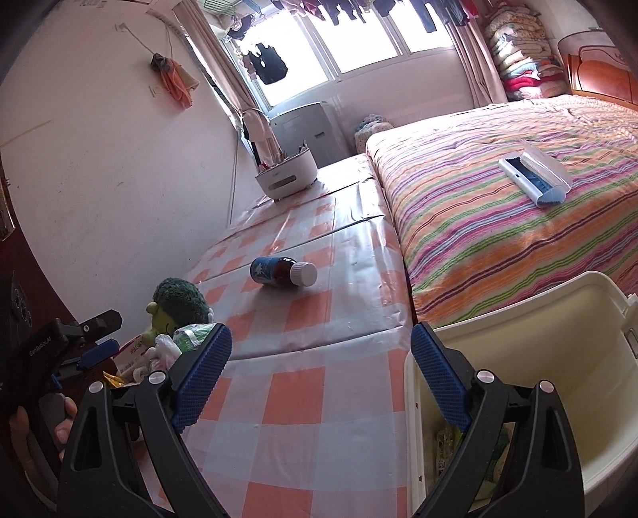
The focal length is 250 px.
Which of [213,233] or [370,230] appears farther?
[213,233]

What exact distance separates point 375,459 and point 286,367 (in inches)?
4.94

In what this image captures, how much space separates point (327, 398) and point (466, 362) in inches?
5.17

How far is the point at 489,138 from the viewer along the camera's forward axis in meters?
0.483

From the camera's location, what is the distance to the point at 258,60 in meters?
1.313

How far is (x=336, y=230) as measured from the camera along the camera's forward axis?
43.0cm

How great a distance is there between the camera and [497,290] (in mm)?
203

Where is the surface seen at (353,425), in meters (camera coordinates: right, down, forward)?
(0.024, 0.116, 0.145)

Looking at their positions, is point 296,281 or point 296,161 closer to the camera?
point 296,281

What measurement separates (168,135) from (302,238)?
3.196ft

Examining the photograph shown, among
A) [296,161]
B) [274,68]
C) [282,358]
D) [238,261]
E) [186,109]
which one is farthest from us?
[274,68]

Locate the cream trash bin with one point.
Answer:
[558,358]

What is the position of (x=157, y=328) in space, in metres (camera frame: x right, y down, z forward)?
(-0.237, 0.096, 0.290)

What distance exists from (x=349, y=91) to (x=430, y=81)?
34.93 inches

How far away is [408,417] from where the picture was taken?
12.8 cm

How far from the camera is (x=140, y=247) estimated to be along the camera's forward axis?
0.687 meters

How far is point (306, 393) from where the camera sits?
187mm

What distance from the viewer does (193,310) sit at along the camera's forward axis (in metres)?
0.310
